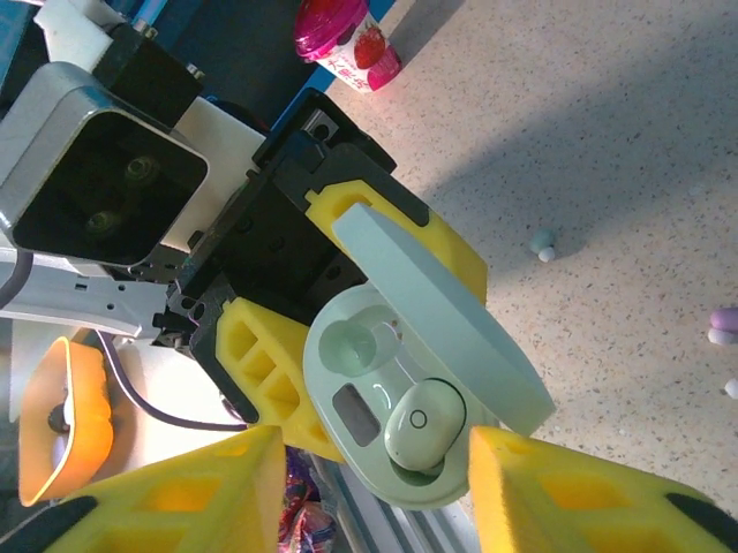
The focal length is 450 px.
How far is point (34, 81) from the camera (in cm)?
10.4
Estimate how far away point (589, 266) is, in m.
0.341
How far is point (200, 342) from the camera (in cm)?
14.7
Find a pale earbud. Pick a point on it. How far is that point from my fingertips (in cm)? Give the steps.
Where the fingertips would meet: pixel (377, 448), depth ≈ 9.3 cm
Pale earbud: pixel (427, 419), depth ≈ 10.3 cm
Forward = object depth − fingertip depth = 10.3 − 9.3 = 1.0 cm
Right of the fingertips ≈ 1.2 cm
Down from the fingertips ≈ -0.3 cm
Straight-line distance = √(forward² + right² + down²) = √(1.0² + 1.2² + (-0.3)²) = 1.6 cm
